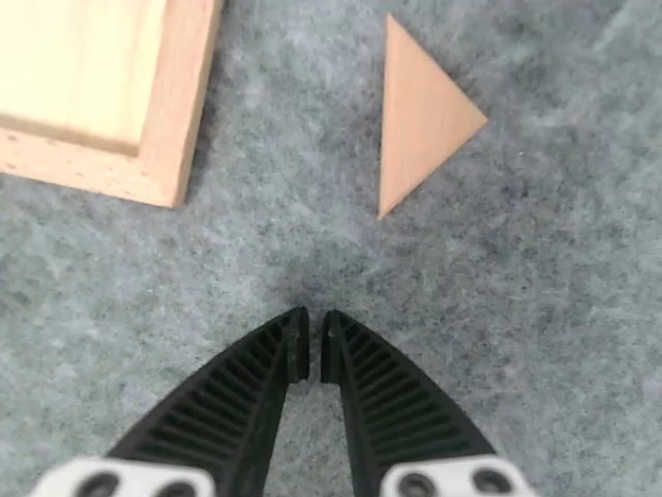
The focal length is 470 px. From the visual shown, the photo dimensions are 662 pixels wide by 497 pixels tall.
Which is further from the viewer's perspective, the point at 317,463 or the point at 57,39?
the point at 317,463

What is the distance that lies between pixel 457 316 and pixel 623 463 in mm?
71

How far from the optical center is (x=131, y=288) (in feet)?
0.386

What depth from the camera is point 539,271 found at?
130 millimetres

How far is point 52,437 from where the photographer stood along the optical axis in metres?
0.119

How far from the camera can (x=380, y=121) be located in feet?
0.395

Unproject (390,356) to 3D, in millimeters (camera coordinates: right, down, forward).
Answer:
(11, 24, 106)

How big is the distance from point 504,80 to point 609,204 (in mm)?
46

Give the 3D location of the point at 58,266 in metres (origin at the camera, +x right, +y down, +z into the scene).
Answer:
(-0.069, 0.004, 0.115)

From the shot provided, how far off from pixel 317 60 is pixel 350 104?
1.3 centimetres

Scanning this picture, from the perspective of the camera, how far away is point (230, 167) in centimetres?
11.8

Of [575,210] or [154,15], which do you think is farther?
[575,210]

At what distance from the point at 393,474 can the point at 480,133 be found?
8.8 centimetres

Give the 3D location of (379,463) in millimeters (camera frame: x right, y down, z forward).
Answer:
(7, 36, 80)

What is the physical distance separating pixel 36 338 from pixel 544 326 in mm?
134

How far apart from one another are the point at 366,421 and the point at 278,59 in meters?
0.087

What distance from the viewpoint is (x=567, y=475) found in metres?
0.138

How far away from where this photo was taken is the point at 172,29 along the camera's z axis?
0.104 meters

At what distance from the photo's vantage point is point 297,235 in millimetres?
121

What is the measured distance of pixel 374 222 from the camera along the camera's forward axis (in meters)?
0.123
